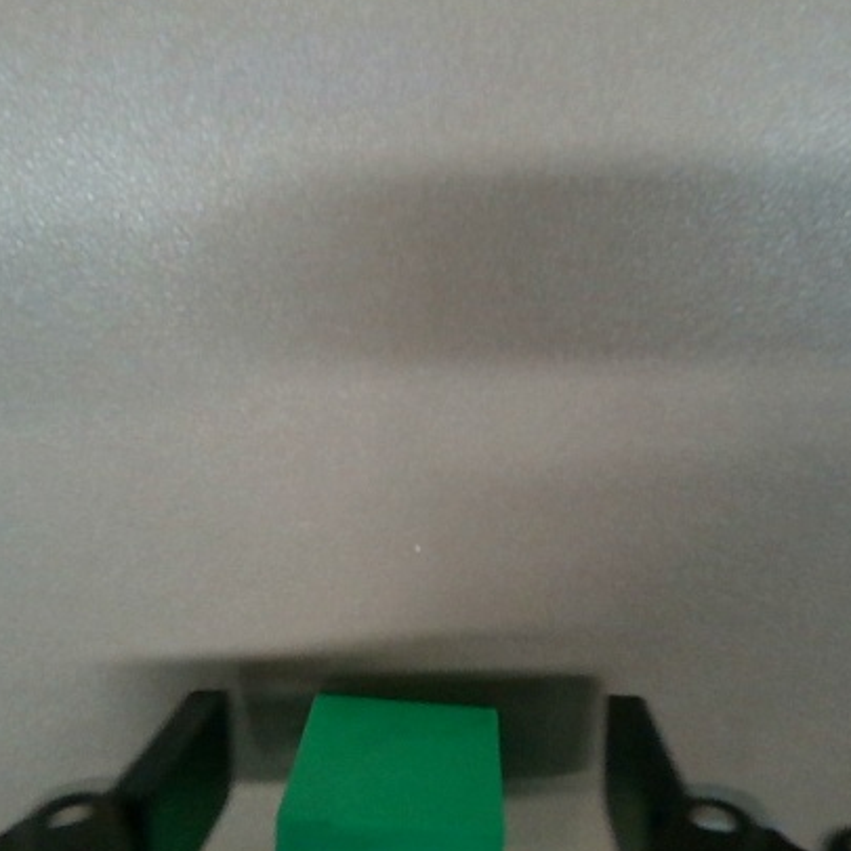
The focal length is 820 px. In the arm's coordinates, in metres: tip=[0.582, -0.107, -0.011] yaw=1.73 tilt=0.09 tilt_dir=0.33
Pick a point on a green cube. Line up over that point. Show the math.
Green cube: pixel (393, 822)
Going straight down, the gripper lands at: (417, 760)
Error right in the image: about -0.001 m
Error up in the image: about 0.013 m, after correcting for the viewing angle (in raw pixels, the point is below the landing spot)
Image right, in the arm's axes = (cos(yaw), sin(yaw)) = (cos(1.73), sin(1.73)) = (-0.159, 0.987)
Image up, in the arm's axes = (-sin(yaw), cos(yaw)) = (-0.987, -0.159)
Move = error right * image right + error up * image up = -0.001 * (-0.159, 0.987) + 0.013 * (-0.987, -0.159) = (-0.013, -0.003) m
Goal = tip + move = (0.582, -0.107) + (-0.013, -0.003) = (0.569, -0.110) m
Distance to move = sqrt((-0.013)^2 + (-0.003)^2) = 0.013 m
Already lined up (within 0.02 m)? 0.013 < 0.02, so yes
